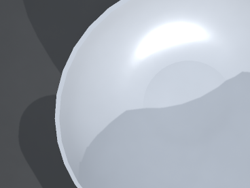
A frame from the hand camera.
<question>depth check: pixel (45, 88) vs pixel (100, 48), which is farther</question>
<answer>Pixel (45, 88)</answer>
<question>What's the depth to the bowl at (196, 109)? A rough figure will do.</question>
<answer>0.24 m</answer>
<question>How far back from the lens is pixel (196, 64)? A rough figure will do.</question>
<answer>0.23 m</answer>
<question>What's the straight distance from the bowl at (196, 109) over to pixel (196, 64)? A rough figure will do.</question>
<answer>0.04 m</answer>
<question>What distance is pixel (155, 29) from the camera at? A rough figure will do.</question>
<answer>0.21 m</answer>
